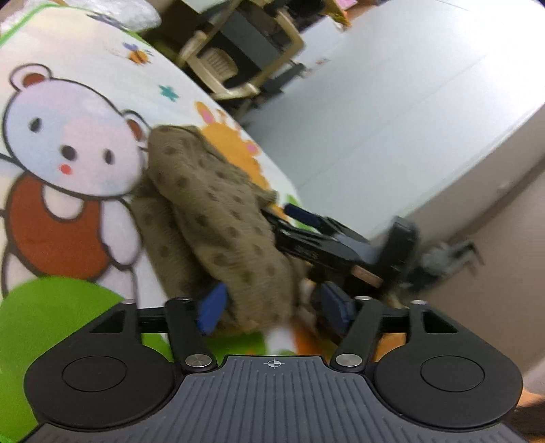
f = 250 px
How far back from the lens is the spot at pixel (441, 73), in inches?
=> 32.8 in
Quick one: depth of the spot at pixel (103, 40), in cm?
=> 27.7 cm
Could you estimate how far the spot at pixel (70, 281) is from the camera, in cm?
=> 12.8 cm
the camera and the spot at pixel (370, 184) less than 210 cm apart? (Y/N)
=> Y
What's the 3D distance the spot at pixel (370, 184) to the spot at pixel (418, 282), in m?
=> 0.555 m
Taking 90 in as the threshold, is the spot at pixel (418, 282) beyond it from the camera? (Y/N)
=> N
